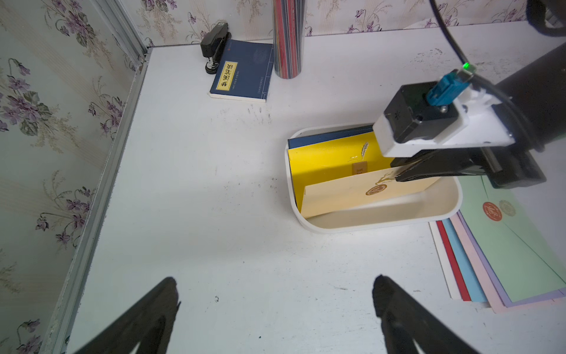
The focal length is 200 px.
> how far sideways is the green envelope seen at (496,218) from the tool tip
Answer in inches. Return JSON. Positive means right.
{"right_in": 14.0}
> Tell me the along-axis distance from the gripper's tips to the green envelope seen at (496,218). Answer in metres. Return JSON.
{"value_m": 0.197}
